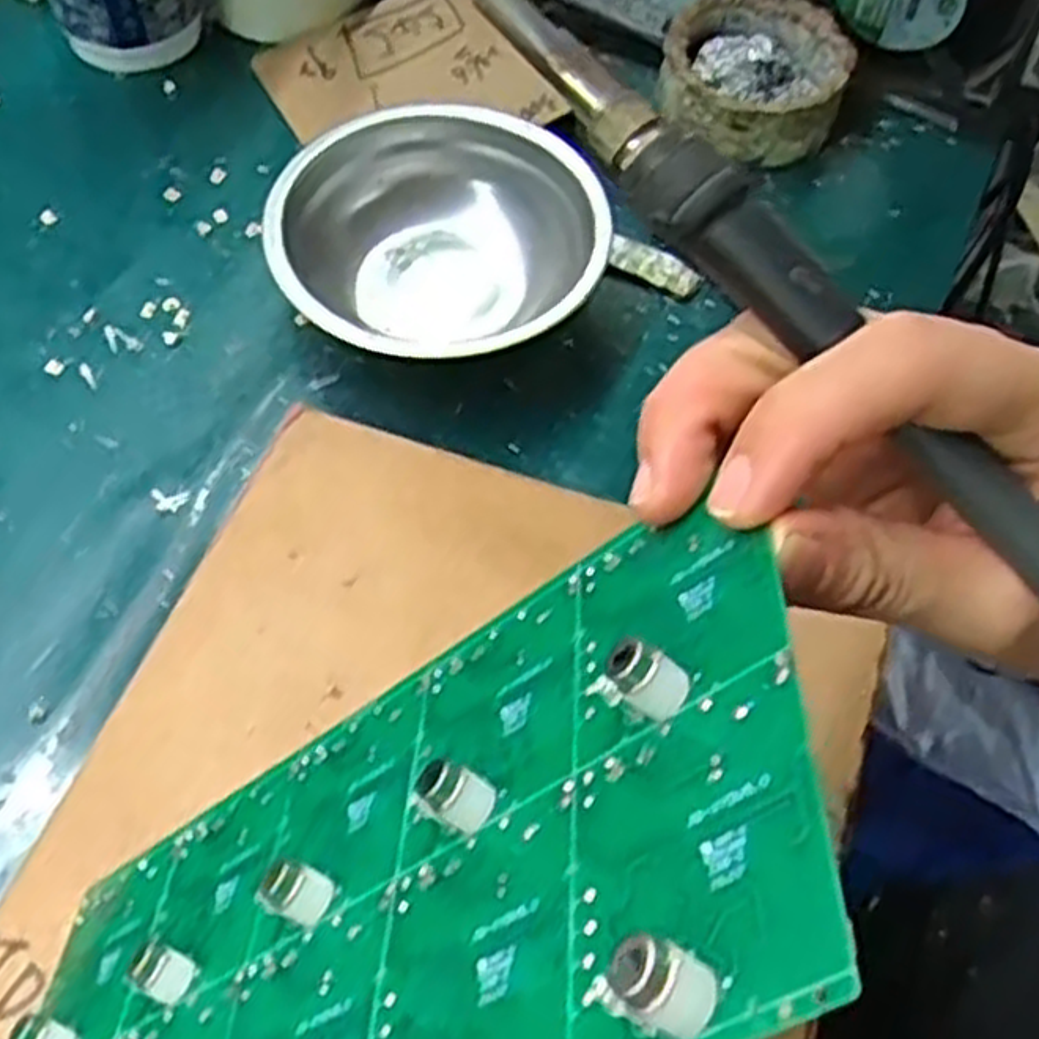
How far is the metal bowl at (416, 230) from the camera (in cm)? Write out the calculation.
Edge pixels: (261, 230), (613, 230)
Physical span ≈ 13.6 cm
Span in the image = 613 − 261 = 352 px
Focal length ≈ 1120 px
Distance = focal length × physical span ÷ span in the image = 1120 × 13.6 ÷ 352 = 43.3 cm
